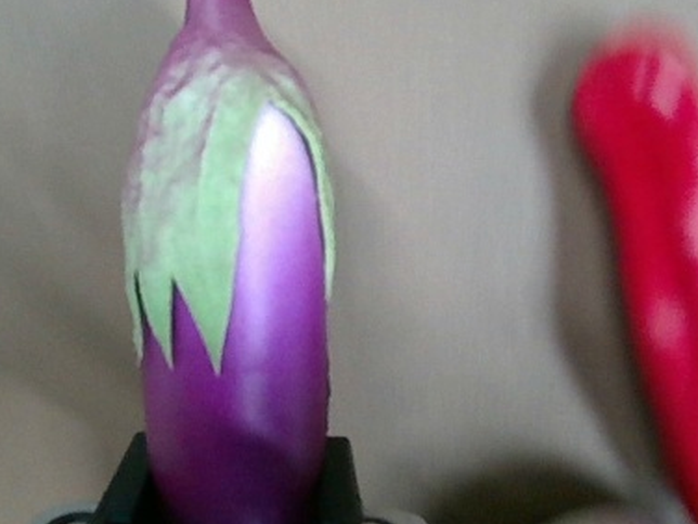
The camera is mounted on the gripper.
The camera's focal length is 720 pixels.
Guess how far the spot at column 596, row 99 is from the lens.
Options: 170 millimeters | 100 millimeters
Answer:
170 millimeters
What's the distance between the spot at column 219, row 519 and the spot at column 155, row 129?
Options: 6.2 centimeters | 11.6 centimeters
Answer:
6.2 centimeters
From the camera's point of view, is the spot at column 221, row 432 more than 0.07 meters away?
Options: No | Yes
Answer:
Yes
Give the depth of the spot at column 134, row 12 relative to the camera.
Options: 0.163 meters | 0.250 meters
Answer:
0.163 meters
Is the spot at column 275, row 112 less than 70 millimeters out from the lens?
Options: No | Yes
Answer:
No
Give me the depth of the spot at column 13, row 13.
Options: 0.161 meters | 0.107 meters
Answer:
0.161 meters
